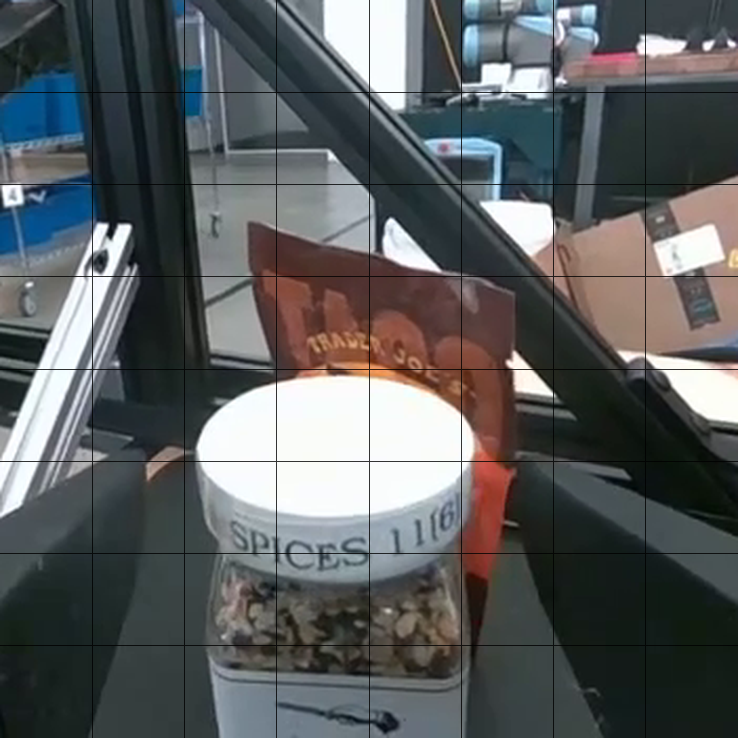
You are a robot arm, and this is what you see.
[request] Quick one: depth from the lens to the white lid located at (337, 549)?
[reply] Around 3.7 in
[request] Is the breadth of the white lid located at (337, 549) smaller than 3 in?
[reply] Yes
